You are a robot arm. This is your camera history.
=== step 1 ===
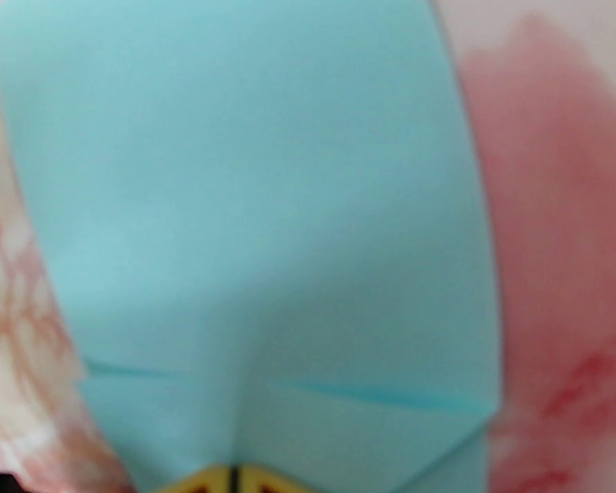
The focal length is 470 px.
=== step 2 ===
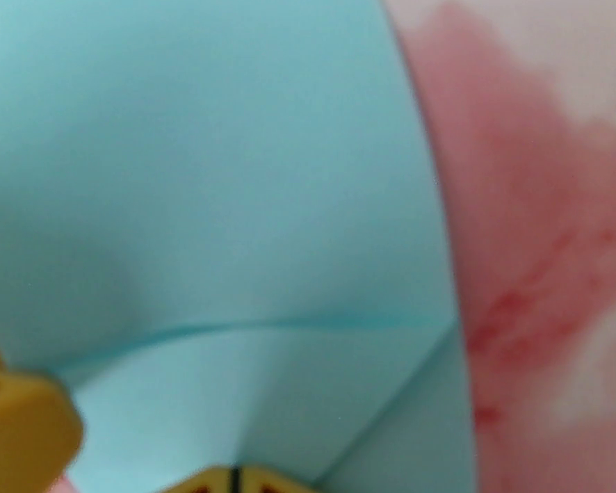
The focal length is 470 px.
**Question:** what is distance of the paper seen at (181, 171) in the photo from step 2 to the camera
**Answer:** ~8.0 centimeters

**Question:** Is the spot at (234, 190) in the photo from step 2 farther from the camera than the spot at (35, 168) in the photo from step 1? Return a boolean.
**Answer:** false

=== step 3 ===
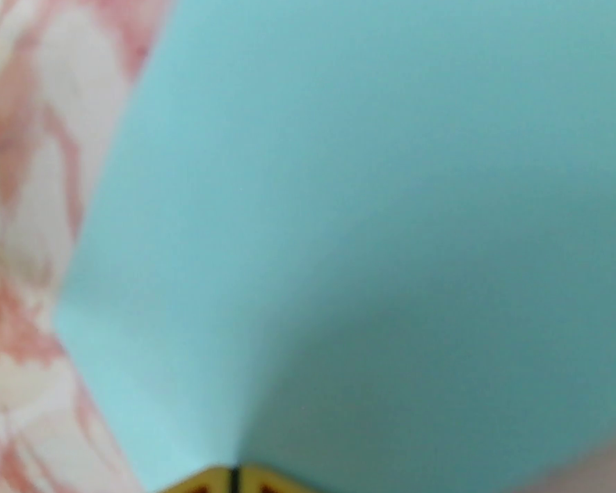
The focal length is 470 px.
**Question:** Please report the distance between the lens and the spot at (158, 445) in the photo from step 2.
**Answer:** ~9.9 centimeters

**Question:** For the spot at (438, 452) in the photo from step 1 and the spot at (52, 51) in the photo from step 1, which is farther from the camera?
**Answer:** the spot at (52, 51) in the photo from step 1

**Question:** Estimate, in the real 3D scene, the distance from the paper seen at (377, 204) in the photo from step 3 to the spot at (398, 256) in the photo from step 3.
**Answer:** ~0.8 centimeters

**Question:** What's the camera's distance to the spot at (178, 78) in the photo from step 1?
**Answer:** ~7.6 centimeters

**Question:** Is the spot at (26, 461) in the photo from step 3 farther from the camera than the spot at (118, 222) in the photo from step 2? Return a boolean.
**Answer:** true

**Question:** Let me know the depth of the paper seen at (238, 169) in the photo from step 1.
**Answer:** ~7.4 centimeters

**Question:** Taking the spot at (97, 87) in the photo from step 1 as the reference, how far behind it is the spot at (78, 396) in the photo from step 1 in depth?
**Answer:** ~4.5 centimeters

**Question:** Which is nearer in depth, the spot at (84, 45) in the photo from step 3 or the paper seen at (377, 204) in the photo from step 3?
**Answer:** the paper seen at (377, 204) in the photo from step 3

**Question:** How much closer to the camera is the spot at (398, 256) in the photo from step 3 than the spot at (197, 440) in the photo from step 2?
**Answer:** 2.8 centimeters

